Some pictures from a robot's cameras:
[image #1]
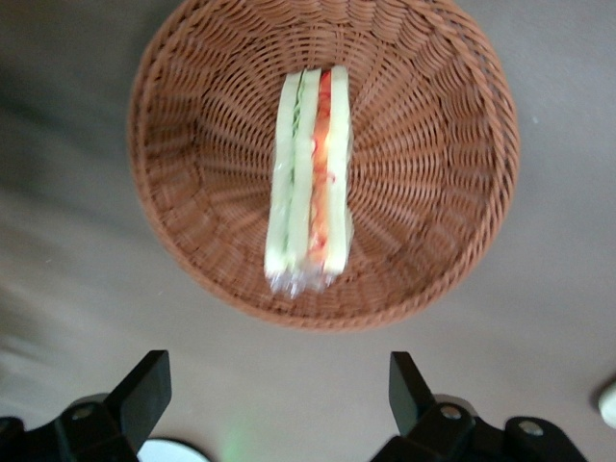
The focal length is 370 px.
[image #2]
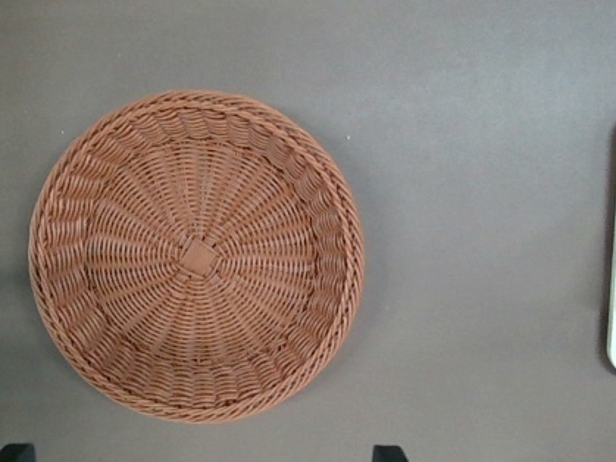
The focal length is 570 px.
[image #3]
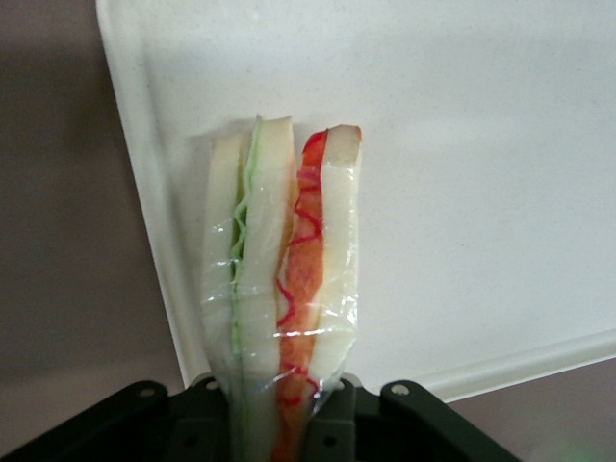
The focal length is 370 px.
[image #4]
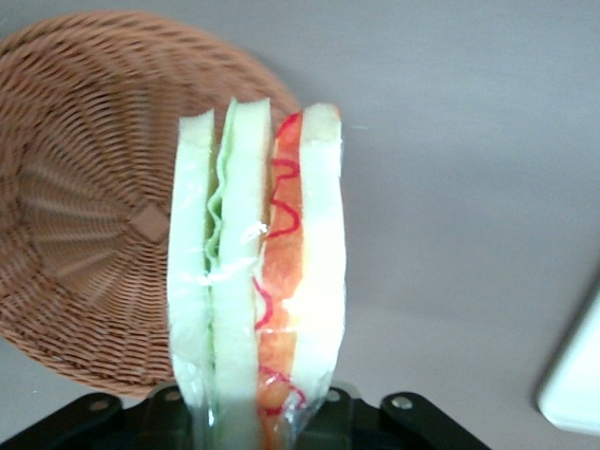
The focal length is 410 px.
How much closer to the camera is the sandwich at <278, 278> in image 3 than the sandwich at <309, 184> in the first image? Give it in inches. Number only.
5.3

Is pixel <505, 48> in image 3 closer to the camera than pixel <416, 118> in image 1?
yes

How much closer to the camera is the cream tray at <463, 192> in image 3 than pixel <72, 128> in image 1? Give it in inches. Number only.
5.7

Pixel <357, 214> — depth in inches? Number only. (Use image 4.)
13.5

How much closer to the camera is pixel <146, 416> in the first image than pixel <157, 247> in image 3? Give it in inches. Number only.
1.5

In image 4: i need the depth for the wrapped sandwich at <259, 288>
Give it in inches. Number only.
4.0

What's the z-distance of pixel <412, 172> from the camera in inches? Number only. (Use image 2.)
21.7

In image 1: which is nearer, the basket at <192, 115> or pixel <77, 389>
basket at <192, 115>

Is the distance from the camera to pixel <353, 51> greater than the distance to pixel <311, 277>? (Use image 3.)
yes

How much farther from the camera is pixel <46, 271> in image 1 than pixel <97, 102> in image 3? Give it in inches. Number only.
11.8

